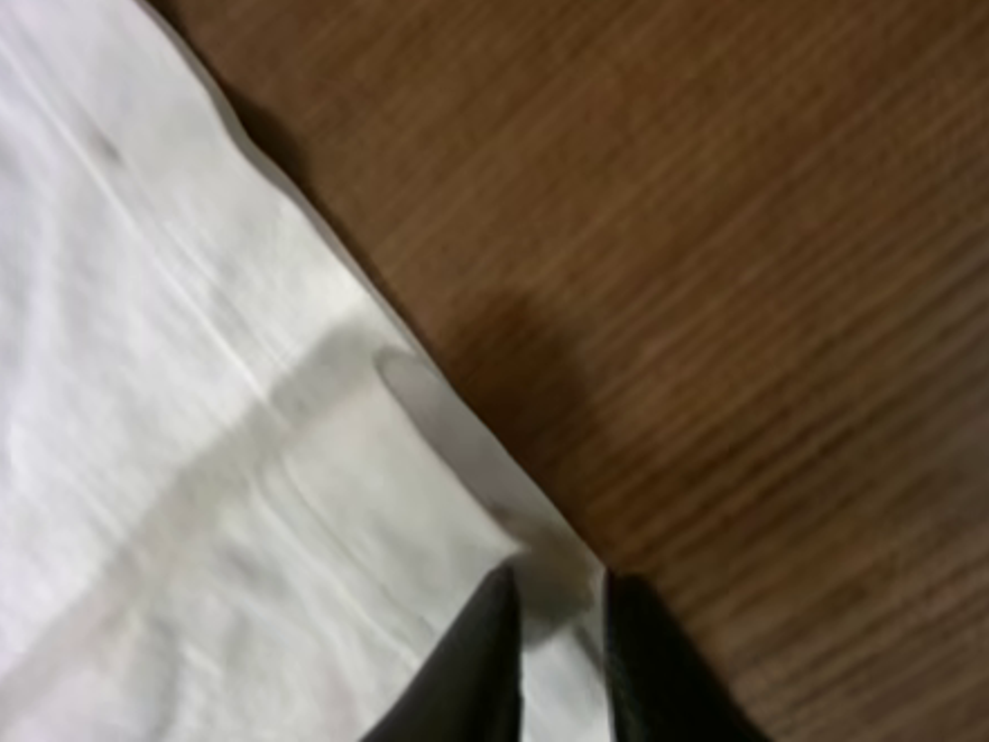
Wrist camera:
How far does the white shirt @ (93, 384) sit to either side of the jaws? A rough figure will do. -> Left 8 cm.
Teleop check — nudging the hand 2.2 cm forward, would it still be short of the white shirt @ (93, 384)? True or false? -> True.
